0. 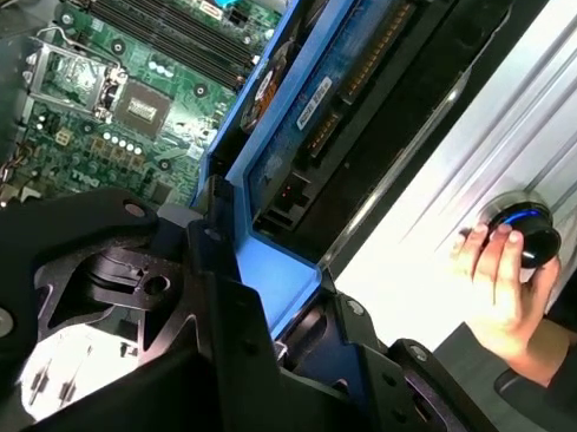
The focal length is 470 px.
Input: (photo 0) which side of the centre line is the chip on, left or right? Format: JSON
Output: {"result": "left"}
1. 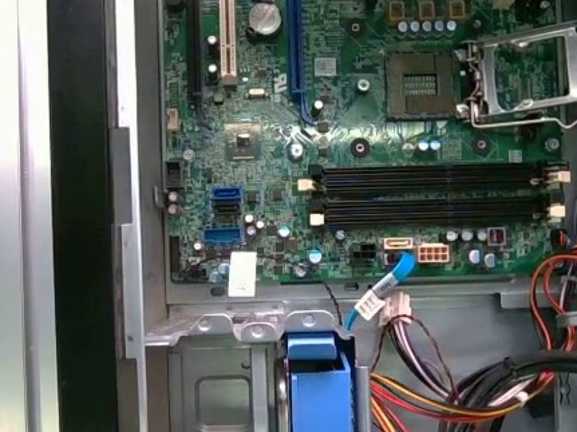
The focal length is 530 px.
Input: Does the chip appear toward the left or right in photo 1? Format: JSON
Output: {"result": "right"}
